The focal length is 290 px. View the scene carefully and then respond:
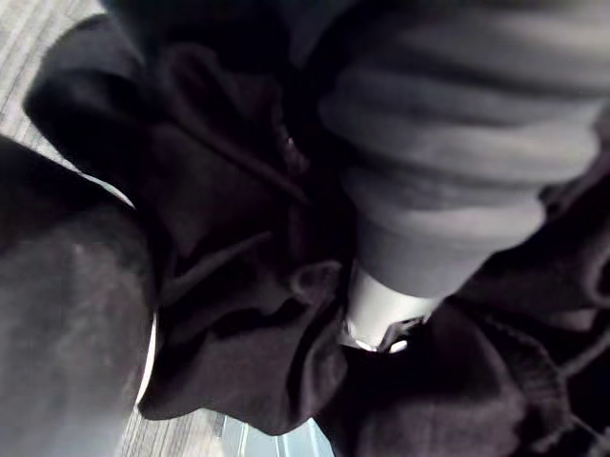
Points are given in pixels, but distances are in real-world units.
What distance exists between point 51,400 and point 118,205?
50 mm

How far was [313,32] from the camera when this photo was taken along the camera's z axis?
5.1 cm

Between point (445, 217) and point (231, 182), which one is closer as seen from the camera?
point (445, 217)

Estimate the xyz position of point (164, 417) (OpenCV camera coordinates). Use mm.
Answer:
(-50, 62, 100)

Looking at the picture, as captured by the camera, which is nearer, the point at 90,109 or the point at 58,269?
the point at 58,269

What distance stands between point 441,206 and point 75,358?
82 millimetres

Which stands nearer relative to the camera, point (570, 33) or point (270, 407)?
point (570, 33)

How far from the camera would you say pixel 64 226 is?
0.222ft

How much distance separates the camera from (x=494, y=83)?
0.135ft

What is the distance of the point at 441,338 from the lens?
0.096m

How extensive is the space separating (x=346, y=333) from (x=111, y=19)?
0.375 ft

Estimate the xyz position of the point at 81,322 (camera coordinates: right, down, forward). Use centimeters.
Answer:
(-5.1, 1.9, 6.5)

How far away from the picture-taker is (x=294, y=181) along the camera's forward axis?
0.270 feet

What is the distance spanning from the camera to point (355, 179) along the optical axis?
0.061 m

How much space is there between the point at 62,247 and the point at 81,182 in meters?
0.022

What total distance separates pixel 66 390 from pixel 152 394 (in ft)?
0.142

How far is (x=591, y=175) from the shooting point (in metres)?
0.088

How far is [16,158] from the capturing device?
0.066 metres

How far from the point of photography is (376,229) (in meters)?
0.066

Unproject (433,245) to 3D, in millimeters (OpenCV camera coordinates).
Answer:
(26, 1, 61)

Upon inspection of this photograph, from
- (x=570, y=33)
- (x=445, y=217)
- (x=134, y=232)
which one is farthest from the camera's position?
(x=134, y=232)

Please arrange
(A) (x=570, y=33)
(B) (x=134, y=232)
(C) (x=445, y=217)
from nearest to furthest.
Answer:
(A) (x=570, y=33) → (C) (x=445, y=217) → (B) (x=134, y=232)

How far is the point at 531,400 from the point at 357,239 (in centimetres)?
7.5
